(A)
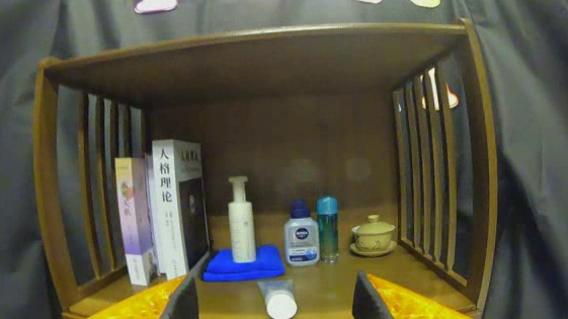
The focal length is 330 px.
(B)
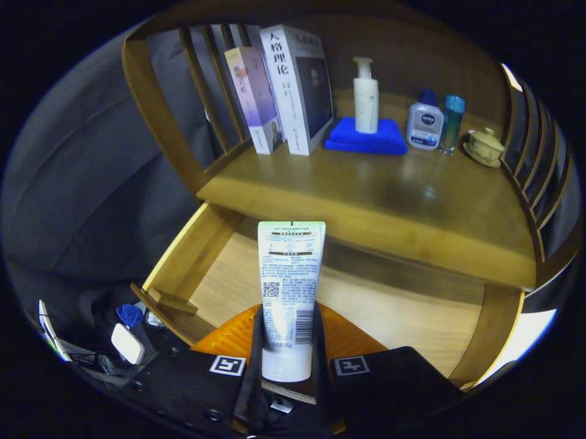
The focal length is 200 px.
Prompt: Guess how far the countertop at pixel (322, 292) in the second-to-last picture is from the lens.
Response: 44.2 cm.

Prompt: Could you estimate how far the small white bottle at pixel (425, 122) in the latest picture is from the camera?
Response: 23.3 cm.

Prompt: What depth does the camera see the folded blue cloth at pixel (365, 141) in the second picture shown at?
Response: 28.3 cm.

